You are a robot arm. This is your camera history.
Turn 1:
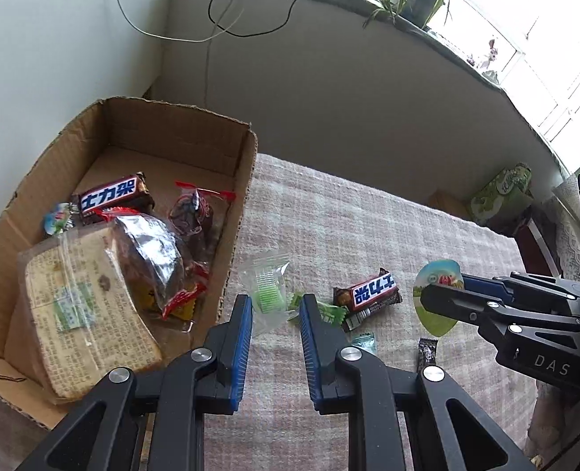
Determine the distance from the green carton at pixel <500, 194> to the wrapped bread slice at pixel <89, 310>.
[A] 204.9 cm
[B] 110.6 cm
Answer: B
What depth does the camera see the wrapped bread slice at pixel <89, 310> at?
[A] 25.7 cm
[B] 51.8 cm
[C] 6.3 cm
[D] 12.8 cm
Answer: D
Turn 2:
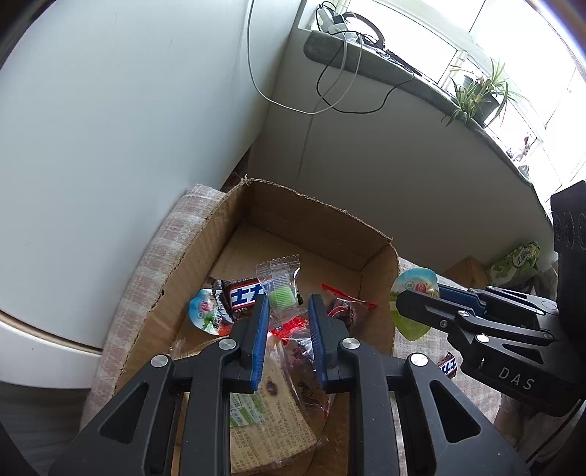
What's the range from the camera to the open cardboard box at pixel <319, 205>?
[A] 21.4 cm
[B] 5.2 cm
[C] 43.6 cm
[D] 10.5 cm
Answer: A
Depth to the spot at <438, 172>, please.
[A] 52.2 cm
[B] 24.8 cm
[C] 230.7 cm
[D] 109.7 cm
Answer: A
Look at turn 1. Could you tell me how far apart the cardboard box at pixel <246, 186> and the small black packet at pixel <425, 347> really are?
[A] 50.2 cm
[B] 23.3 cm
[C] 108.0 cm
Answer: B
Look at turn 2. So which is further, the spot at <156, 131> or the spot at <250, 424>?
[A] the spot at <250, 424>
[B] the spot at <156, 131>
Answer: B
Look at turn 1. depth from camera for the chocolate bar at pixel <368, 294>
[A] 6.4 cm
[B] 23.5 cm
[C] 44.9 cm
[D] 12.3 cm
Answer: B
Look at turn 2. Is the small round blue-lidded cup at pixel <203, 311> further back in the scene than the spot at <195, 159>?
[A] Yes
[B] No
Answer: B
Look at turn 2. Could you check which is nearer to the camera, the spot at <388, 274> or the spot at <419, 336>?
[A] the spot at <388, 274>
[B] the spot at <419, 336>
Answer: B
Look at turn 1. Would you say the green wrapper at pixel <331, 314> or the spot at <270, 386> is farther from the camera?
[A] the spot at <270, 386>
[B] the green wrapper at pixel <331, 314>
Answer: B
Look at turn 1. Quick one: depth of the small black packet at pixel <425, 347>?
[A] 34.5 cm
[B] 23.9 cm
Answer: B
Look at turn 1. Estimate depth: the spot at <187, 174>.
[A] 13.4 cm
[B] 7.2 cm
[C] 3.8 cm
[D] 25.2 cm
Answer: D
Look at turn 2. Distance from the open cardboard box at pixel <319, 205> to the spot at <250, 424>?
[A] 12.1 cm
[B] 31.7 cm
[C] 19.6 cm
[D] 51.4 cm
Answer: C
